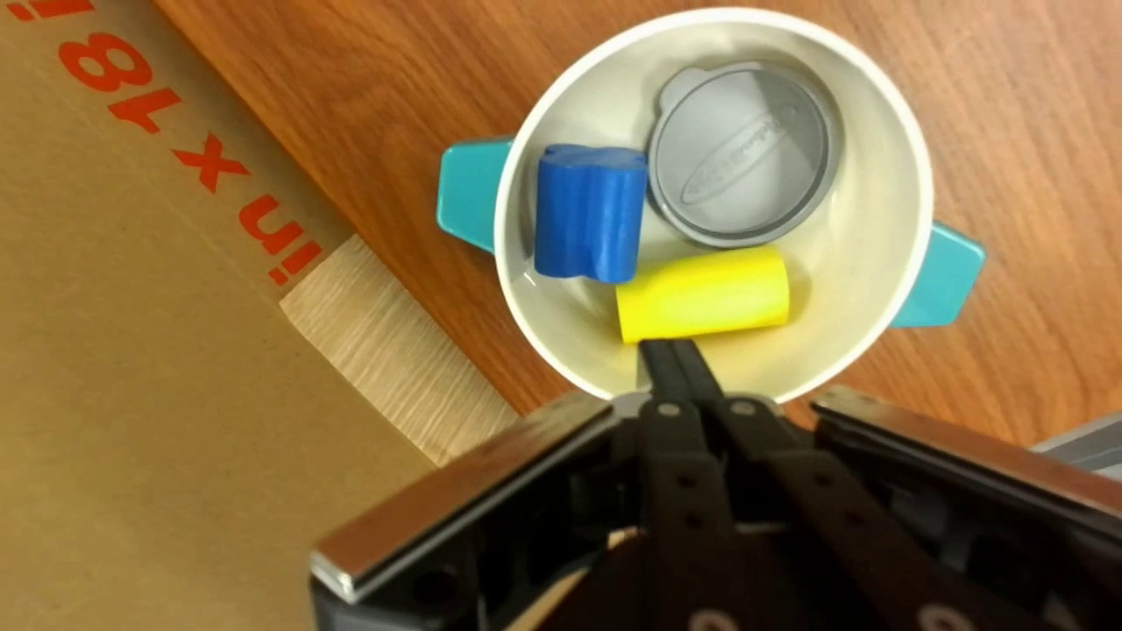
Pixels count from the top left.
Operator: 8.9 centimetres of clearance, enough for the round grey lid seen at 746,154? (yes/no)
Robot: Yes.
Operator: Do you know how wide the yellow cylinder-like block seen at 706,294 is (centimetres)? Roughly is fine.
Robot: 3 centimetres.
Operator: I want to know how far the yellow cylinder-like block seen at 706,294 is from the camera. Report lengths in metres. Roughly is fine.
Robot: 0.23 metres.
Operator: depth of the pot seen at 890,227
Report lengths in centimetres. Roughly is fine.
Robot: 20 centimetres.
